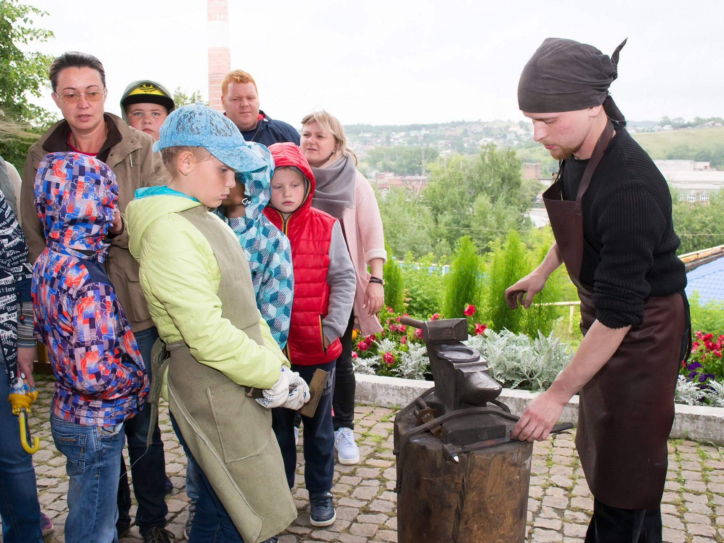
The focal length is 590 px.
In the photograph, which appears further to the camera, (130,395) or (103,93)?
(103,93)

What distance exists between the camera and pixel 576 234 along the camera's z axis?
2168 millimetres

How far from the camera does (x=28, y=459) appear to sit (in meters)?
2.51

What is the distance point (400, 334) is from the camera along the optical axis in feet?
18.6

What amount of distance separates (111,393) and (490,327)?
428 centimetres

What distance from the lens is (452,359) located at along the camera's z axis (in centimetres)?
218

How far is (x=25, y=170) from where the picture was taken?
269 centimetres

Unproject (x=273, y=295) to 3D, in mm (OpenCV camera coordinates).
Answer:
(-405, 109, 2679)

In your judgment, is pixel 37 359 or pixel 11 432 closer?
pixel 11 432

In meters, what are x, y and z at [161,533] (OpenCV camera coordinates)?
(-0.99, 1.29, 2.87)

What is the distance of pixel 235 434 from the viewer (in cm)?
206

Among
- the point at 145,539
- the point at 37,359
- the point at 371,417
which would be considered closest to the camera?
the point at 145,539

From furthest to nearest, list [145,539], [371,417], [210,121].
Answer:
[371,417]
[145,539]
[210,121]

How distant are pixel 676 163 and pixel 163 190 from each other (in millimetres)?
60058

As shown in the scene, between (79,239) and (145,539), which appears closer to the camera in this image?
(79,239)

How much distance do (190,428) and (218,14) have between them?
1238 inches

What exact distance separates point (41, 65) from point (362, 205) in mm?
11523

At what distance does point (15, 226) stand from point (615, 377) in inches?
96.2

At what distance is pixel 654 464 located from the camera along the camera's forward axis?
2095 millimetres

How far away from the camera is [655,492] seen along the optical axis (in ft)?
6.88

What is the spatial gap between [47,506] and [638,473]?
3.07m

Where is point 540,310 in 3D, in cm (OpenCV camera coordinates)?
(171, 38, 568)

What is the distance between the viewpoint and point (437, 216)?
4936 cm
